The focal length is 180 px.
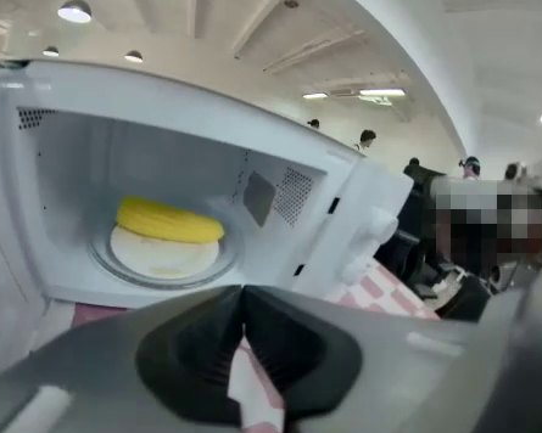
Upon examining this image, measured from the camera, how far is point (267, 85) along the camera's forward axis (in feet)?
15.469

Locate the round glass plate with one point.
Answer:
[163, 254]

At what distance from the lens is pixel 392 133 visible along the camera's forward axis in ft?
14.628

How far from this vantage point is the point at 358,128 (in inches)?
192.51

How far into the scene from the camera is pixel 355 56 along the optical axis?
3014 mm

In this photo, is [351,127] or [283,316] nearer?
[283,316]

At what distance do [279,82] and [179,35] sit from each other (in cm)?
319.6

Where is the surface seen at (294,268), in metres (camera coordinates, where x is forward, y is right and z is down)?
(0.253, 0.032, 0.071)

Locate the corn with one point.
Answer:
[166,220]

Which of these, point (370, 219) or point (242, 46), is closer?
point (370, 219)

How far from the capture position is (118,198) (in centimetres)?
27.8

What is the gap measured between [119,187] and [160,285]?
25.9cm

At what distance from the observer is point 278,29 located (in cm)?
286.3

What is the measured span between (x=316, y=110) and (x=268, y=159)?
6.281m

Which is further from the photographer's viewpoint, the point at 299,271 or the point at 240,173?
the point at 240,173

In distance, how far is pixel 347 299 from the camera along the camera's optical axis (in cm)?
36.8

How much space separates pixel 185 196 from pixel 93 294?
28.6cm

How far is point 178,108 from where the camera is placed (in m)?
0.101

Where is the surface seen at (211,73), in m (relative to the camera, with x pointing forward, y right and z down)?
(3.993, -1.526, -3.960)
